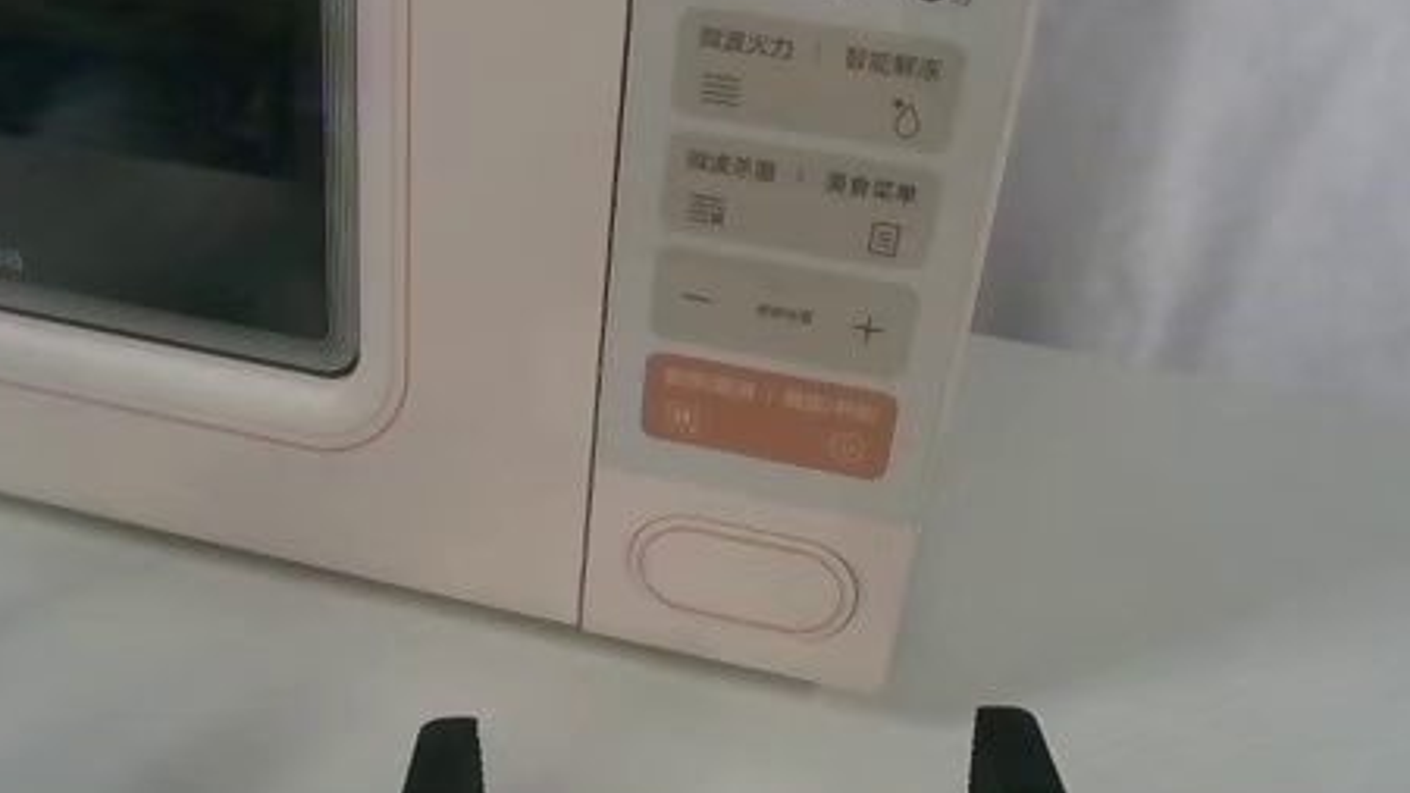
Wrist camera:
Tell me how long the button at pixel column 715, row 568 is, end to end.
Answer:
0.057 m.
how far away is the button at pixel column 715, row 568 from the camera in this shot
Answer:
0.310 m.
